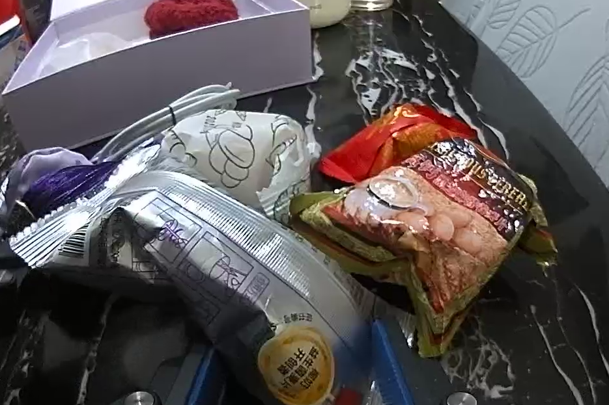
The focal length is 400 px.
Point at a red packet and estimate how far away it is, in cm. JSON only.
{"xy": [395, 139], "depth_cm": 17.5}
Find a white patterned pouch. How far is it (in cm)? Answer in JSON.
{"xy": [238, 152], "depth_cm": 14.3}
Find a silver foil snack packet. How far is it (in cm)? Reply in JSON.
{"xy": [245, 275], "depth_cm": 9.9}
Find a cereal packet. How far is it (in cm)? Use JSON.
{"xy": [447, 243], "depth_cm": 12.0}
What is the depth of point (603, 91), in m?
0.277
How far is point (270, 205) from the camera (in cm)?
14.5
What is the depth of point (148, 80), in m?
0.240
